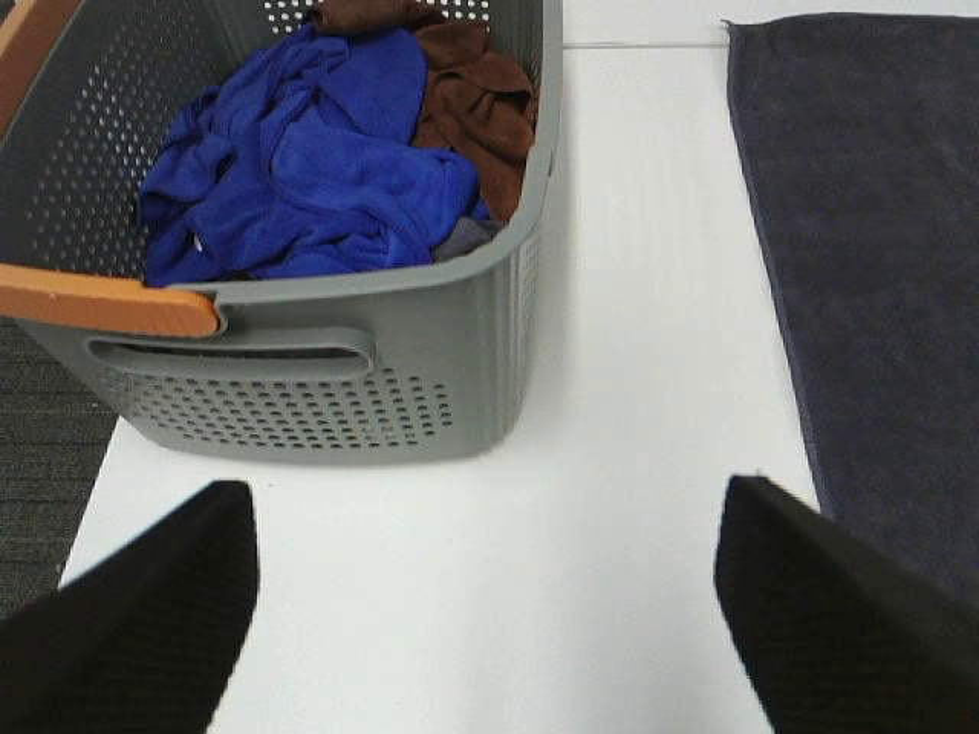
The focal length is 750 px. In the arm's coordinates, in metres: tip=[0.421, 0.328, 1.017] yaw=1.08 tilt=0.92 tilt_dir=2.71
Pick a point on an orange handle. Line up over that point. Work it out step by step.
Orange handle: at (107, 298)
Going straight down, the gripper lands at: (511, 712)
Error right in the image ≈ -0.142 m
Error up in the image ≈ 0.117 m
Image right, in the arm's axes = (cos(yaw), sin(yaw)) = (cos(1.08), sin(1.08)) = (0.471, 0.882)
Image up, in the arm's axes = (-sin(yaw), cos(yaw)) = (-0.882, 0.471)
Move = error right * image right + error up * image up = -0.142 * (0.471, 0.882) + 0.117 * (-0.882, 0.471) = (-0.170, -0.070) m
Target = tip + move = (0.421, 0.328) + (-0.170, -0.070) = (0.251, 0.258) m
Distance to move = sqrt((-0.170)^2 + (-0.070)^2) = 0.184 m
Already lined up (within 0.02 m)? 0.184 >= 0.02, so no
